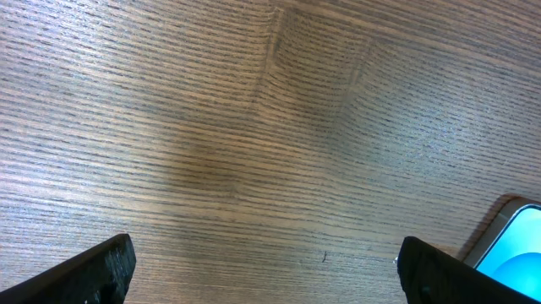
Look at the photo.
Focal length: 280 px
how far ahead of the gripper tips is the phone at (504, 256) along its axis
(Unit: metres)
Close to 0.04 m.
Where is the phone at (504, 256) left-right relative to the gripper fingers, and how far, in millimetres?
It's 134 mm to the right.
